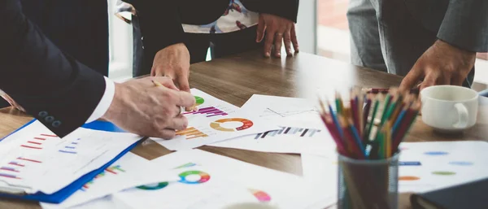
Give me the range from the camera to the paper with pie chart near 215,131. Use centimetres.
Roughly 165.6 cm
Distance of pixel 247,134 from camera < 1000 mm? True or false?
False
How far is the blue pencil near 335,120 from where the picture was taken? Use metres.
Roughly 1.229 m
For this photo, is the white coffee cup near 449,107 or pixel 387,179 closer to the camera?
Pixel 387,179
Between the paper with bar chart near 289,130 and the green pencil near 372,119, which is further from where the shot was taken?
The paper with bar chart
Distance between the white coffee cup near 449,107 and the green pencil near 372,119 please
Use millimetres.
Roughly 388 mm
